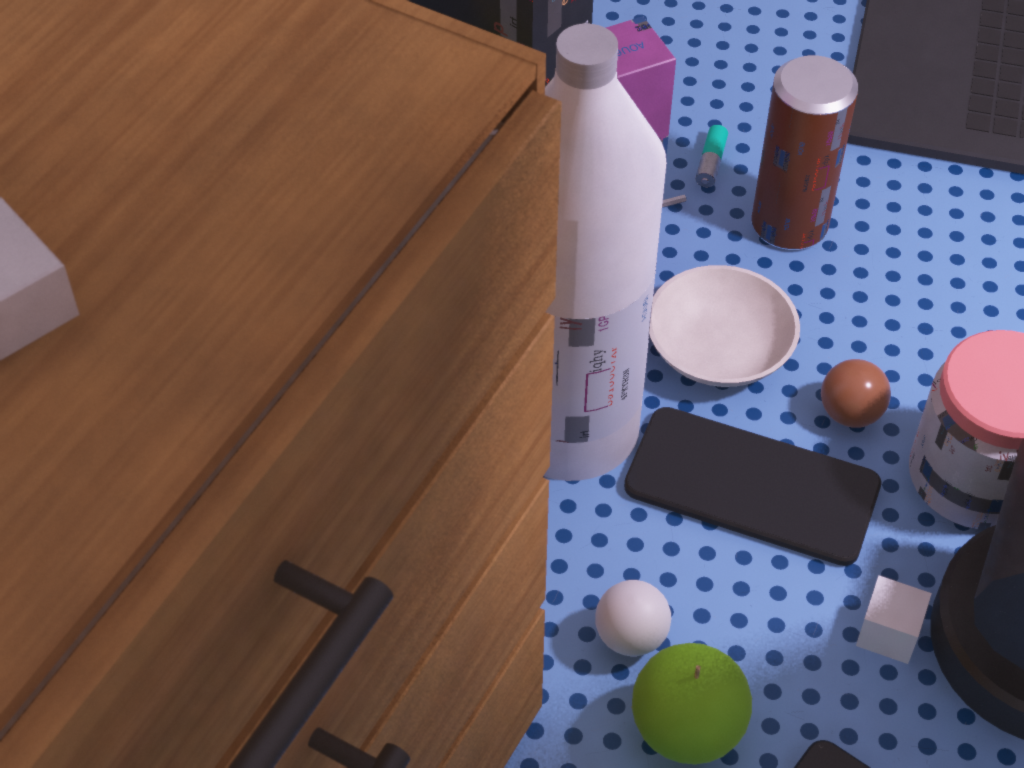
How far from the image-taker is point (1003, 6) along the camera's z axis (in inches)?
51.51

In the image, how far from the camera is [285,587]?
1.765 feet

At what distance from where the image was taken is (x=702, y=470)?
41.39 inches

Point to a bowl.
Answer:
[723,325]

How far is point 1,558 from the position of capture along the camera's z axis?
1.549 ft

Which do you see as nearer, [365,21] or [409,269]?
[409,269]

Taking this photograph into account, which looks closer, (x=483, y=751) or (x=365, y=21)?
(x=365, y=21)

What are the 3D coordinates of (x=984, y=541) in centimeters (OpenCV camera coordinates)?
(27.1, 9.0, 98.9)

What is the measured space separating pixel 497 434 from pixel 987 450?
40.0 centimetres

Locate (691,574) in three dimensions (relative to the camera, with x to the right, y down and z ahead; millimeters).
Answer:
(106, 112, 1016)

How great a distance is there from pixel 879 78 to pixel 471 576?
0.675 m

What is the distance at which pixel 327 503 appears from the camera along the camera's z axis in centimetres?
55.3

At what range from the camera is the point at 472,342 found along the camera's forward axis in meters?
0.614

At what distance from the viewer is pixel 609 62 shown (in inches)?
32.78

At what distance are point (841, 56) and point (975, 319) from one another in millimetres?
264

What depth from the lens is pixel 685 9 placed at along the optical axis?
1325 millimetres

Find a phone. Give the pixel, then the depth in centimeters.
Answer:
(754,485), 104.5 centimeters

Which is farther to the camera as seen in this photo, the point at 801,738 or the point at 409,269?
the point at 801,738

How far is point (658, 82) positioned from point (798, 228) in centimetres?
18.3
